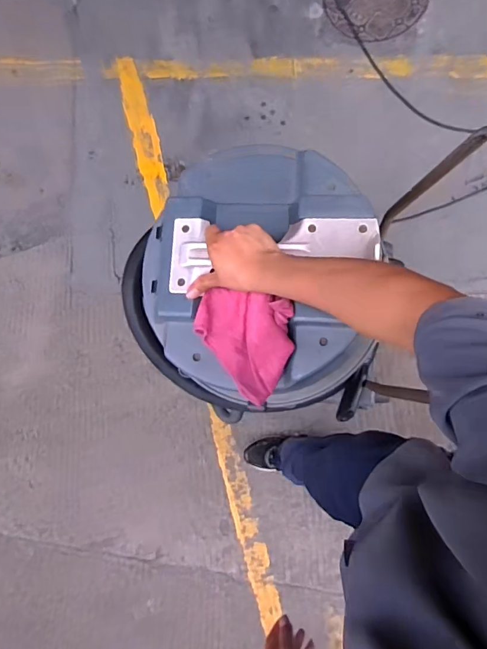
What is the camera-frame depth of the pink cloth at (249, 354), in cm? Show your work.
Edge pixels: (255, 292), (255, 405)
Real span across the line of sight: about 15.8 cm
Span in pixels = 405 - 292 = 113 px
Focal length: about 450 px
Depth = focal length * real span / span in pixels = 450 * 15.8 / 113 = 62.9 cm
